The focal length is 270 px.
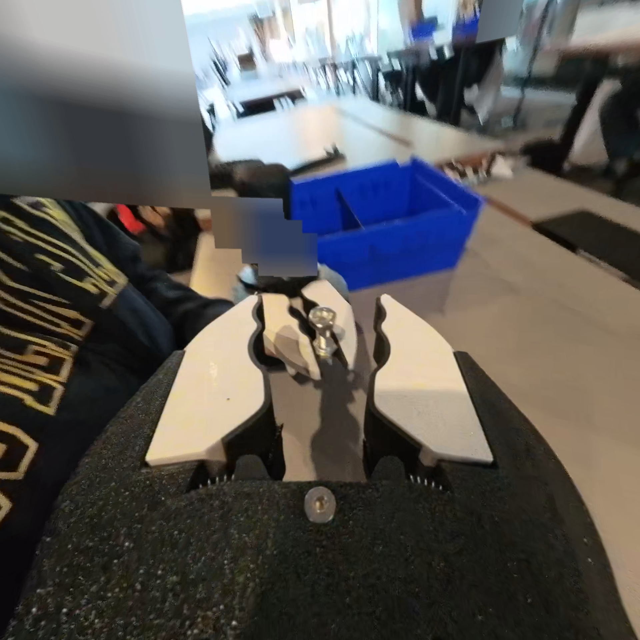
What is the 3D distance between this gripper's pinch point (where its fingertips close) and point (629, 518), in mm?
266

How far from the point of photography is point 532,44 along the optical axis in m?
3.513

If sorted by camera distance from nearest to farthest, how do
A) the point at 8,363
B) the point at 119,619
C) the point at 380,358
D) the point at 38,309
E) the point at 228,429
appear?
the point at 119,619, the point at 228,429, the point at 380,358, the point at 8,363, the point at 38,309

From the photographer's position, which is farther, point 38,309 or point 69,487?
point 38,309

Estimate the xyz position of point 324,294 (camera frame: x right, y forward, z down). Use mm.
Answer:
(4, 212, -20)

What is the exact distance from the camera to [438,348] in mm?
91

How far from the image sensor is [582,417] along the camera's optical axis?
237 mm

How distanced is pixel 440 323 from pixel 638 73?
6.157 feet

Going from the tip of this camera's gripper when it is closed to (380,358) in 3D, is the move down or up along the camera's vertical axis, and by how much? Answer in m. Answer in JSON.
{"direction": "down", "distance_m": 0.025}

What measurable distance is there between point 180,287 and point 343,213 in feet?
1.001

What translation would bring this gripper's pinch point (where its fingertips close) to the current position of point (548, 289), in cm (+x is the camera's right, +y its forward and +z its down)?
(29.5, 20.4, -2.9)

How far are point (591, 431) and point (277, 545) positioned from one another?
30.7 cm

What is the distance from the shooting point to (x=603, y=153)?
2004 millimetres

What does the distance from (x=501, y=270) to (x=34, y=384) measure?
490mm

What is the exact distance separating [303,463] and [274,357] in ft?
0.359

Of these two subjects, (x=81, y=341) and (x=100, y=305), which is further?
(x=100, y=305)

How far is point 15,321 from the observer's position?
0.154 metres

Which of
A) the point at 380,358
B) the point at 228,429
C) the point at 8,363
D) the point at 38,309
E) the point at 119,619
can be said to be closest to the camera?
the point at 119,619

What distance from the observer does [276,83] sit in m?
2.628

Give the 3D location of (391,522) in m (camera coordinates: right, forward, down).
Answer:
(0.012, 0.046, 0.035)

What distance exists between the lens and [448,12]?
3349 mm

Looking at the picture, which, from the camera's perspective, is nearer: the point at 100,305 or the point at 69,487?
the point at 69,487

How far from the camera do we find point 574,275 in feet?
1.170

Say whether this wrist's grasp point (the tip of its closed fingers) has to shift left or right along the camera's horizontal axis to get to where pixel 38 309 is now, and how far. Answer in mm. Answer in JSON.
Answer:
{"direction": "left", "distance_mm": 176}

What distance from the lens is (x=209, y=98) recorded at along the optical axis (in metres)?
2.651

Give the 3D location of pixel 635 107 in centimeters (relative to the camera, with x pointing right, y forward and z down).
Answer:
(175.1, 149.0, -117.9)

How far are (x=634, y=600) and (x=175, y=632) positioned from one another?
10.85 inches
